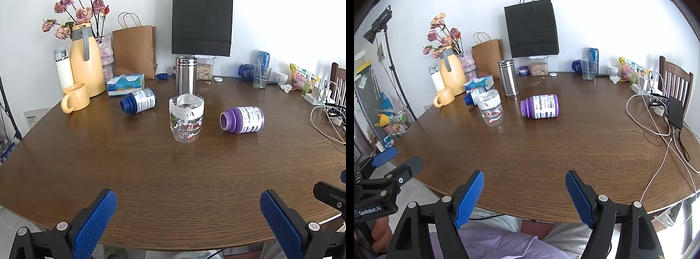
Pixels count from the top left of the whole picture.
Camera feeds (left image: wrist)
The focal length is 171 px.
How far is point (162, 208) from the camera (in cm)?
24.0
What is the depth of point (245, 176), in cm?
29.3
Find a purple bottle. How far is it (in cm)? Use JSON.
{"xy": [243, 120], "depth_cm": 36.8}
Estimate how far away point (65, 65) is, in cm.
45.5
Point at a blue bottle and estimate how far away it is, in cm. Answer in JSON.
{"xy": [138, 101], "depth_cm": 43.8}
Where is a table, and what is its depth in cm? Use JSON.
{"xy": [189, 175], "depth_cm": 29.6}
